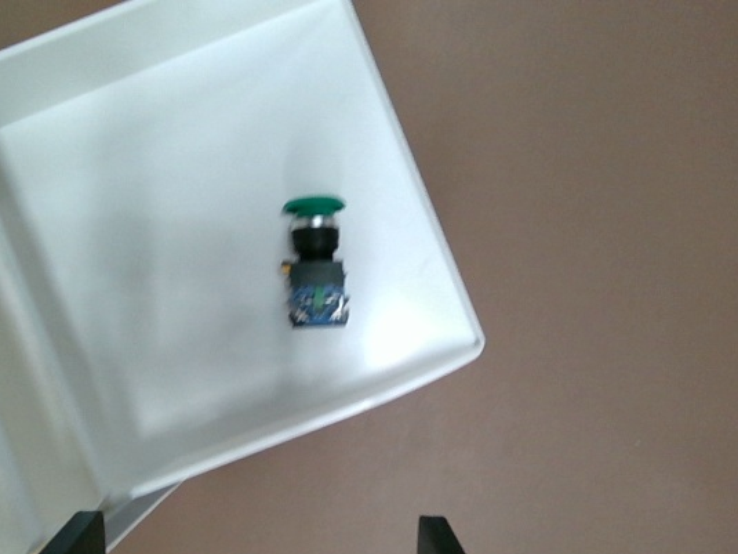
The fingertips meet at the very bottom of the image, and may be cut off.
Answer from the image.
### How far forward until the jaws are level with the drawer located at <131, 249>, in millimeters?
196 mm forward.

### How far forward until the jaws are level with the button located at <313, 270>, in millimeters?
164 mm forward.

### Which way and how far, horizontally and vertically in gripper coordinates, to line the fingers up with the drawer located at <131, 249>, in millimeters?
The gripper should go 98 mm left and 93 mm up.

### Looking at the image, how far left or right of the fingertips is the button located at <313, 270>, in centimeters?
Should be 2.0 cm right.

